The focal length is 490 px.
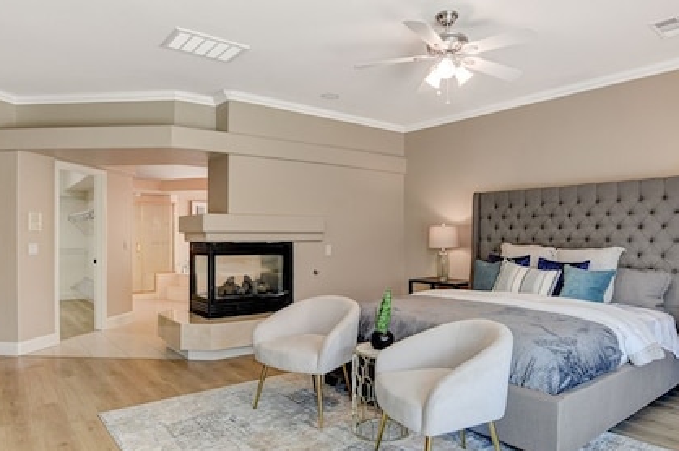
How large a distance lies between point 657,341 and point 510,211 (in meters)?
2.16

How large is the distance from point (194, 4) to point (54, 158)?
3.49 meters

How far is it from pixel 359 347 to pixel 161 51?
289cm

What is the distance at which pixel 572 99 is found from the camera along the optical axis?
484 cm

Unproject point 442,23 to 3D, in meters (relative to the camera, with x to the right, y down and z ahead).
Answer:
(0.70, -1.36, 3.33)

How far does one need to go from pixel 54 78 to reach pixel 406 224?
4.29 metres

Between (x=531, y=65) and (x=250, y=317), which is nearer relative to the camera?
(x=531, y=65)

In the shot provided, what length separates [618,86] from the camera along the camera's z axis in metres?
4.49

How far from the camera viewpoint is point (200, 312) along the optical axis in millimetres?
5378

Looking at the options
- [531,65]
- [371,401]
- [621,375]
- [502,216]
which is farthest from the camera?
[502,216]

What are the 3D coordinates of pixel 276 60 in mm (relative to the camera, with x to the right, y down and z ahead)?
(-523, -1411, 4318)

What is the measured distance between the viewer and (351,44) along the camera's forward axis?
154 inches

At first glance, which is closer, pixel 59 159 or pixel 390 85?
pixel 390 85

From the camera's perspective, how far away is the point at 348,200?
6.23 m

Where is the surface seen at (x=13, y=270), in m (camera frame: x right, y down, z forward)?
(-3.42, 0.48, 5.41)

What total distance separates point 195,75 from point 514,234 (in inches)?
140

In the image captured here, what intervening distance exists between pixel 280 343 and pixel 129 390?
5.11 feet

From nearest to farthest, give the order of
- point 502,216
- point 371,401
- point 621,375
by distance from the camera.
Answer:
point 621,375 → point 371,401 → point 502,216

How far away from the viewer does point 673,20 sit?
334 centimetres

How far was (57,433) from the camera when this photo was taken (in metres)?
3.26

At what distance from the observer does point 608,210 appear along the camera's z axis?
4.39 meters

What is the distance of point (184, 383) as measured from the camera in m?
4.32

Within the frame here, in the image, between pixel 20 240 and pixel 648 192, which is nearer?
pixel 648 192
